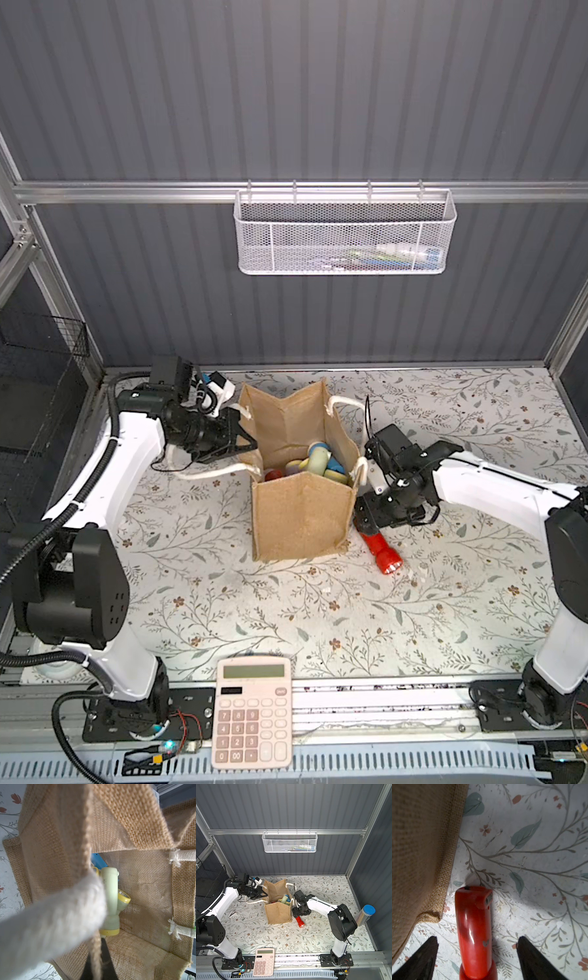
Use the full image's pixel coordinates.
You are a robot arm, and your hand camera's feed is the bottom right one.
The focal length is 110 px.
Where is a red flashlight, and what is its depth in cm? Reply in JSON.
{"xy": [473, 927], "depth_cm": 10.0}
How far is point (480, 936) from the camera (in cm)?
10.3
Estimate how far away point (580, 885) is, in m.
0.11
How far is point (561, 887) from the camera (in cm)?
11.1
